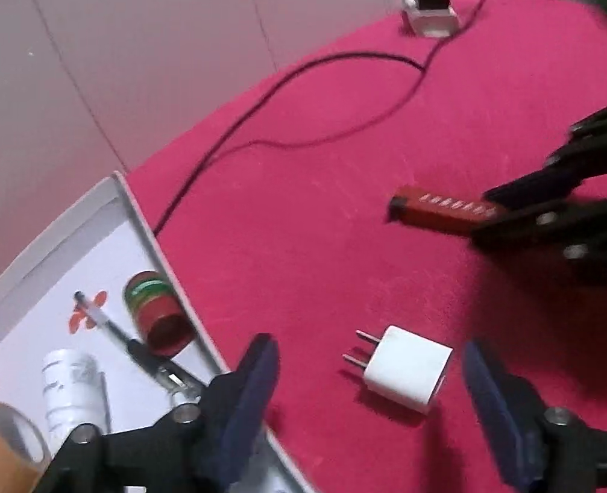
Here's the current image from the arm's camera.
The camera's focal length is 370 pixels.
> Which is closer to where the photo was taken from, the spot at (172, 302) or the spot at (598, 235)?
Measured from the camera, the closer of the spot at (172, 302) and the spot at (598, 235) is the spot at (598, 235).
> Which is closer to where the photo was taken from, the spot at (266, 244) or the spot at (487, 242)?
Measured from the camera, the closer of the spot at (266, 244) and the spot at (487, 242) is the spot at (487, 242).
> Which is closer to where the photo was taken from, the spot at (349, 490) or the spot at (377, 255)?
Measured from the camera, the closer of the spot at (349, 490) and the spot at (377, 255) is the spot at (349, 490).
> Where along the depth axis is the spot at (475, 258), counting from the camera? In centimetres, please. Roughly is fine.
The distance between the lens and the spot at (475, 258) is 18cm.
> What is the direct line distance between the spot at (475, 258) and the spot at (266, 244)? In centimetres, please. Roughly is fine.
The spot at (475, 258) and the spot at (266, 244) sit about 12cm from each other.
